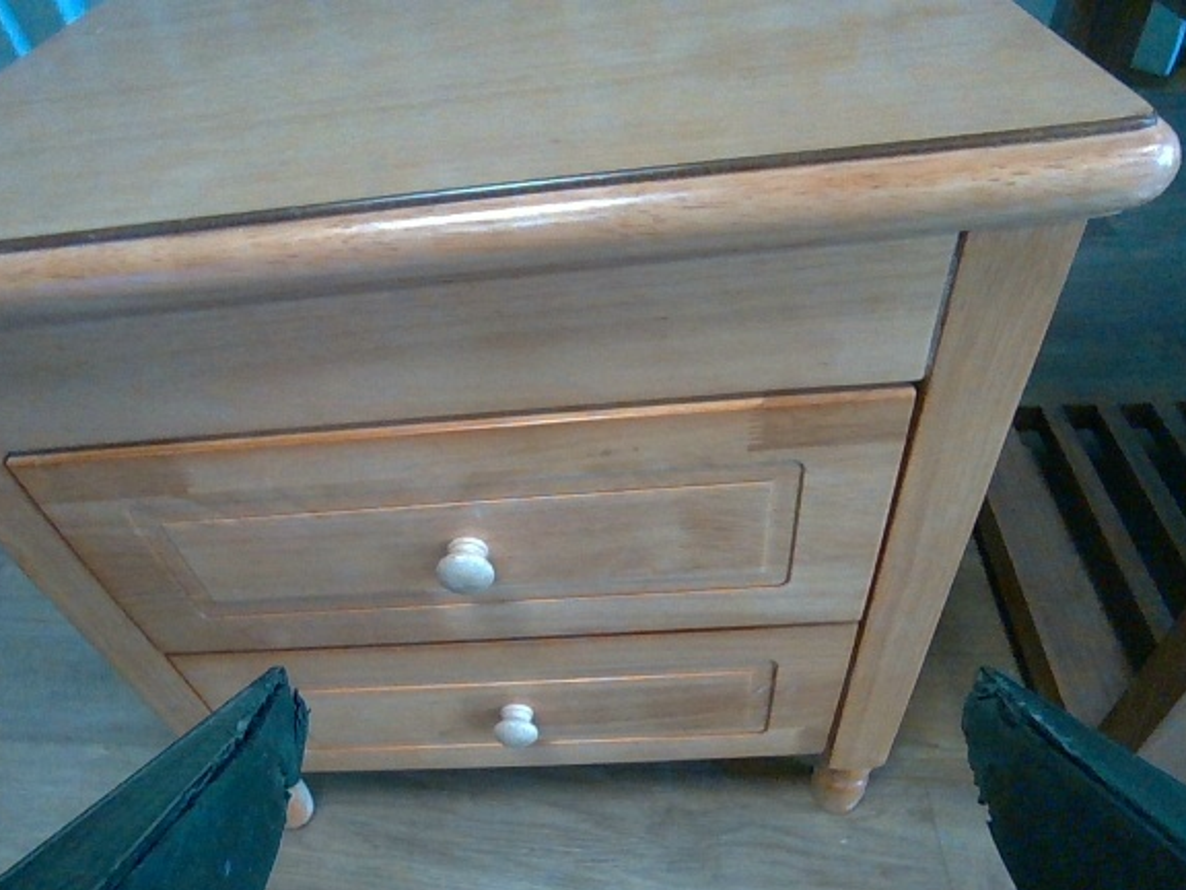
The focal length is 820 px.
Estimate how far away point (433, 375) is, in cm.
30.2
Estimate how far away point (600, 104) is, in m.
0.29
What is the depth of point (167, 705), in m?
0.50
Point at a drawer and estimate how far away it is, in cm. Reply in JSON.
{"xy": [707, 514], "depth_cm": 35.3}
